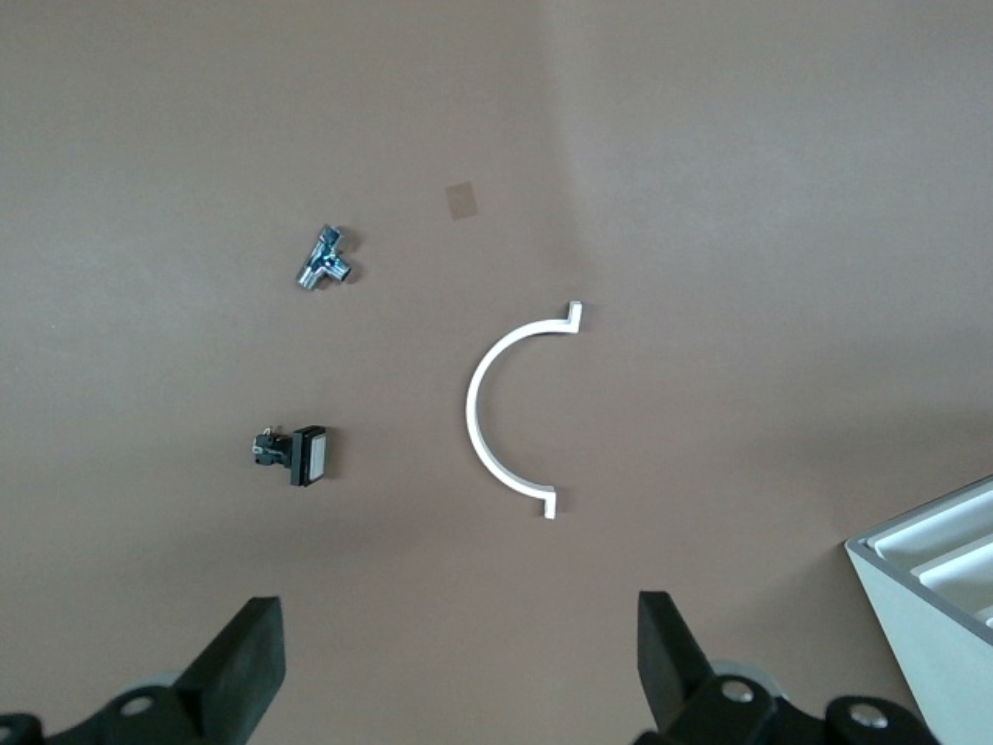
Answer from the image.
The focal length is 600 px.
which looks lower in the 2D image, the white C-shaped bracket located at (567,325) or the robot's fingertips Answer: the robot's fingertips
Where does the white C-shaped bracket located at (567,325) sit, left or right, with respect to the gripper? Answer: right
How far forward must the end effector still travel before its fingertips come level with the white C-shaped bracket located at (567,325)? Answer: about 379 mm
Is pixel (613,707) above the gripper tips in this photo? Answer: no
